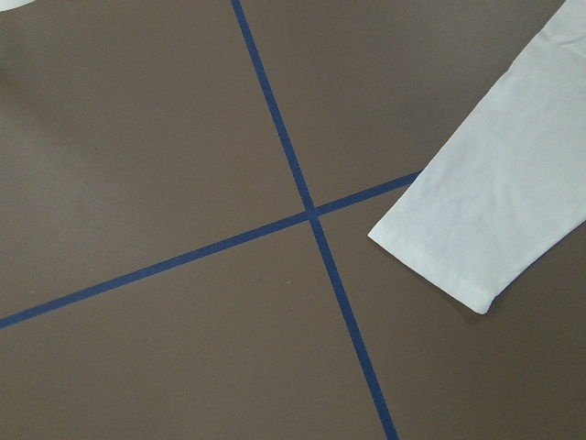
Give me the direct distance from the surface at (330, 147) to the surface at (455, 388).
roughly 26.6 cm
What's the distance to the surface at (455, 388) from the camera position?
38.9 cm.
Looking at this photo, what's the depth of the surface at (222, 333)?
The depth is 42.4 cm.
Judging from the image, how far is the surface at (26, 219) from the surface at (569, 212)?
Close to 57.4 cm.
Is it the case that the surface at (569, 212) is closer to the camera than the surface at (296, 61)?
Yes
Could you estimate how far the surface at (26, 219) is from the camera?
About 47.7 cm.
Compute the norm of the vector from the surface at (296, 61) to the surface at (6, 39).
It's about 37.7 cm.
